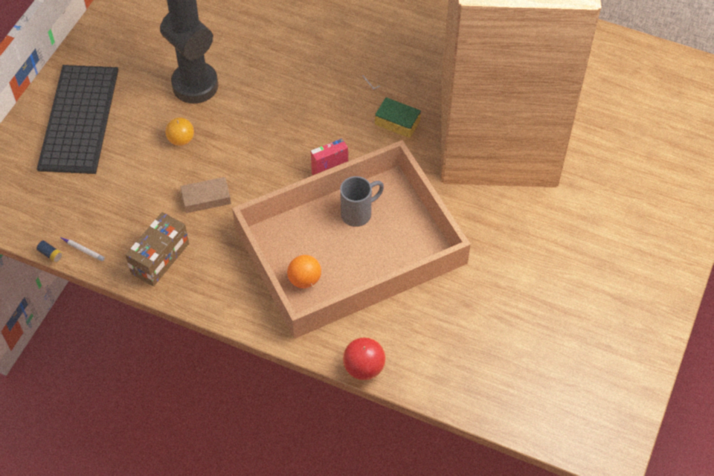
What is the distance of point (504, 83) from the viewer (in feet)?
7.791

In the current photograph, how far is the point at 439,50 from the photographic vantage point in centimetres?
287.2

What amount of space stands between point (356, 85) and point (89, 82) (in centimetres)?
61.3

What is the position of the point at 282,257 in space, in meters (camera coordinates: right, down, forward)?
(-0.155, 0.041, 2.554)

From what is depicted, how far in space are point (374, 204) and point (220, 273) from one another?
1.199ft

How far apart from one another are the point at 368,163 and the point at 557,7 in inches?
23.54

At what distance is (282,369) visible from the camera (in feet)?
10.570

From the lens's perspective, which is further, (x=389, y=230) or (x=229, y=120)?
(x=229, y=120)

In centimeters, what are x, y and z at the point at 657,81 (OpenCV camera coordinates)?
(69.7, -36.2, 282.1)

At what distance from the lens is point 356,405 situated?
3164mm

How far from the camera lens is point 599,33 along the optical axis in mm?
2902

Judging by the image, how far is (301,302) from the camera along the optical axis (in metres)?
2.495

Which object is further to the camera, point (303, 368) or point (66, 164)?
point (66, 164)

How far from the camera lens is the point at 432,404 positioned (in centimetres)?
237.2

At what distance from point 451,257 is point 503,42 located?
46.6 centimetres

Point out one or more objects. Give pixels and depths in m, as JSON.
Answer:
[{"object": "mug", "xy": [358, 200], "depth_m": 2.623}, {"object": "battery", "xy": [49, 251], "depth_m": 2.536}]

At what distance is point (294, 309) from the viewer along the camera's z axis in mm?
2485

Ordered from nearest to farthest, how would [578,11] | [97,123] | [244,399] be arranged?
[578,11] → [97,123] → [244,399]
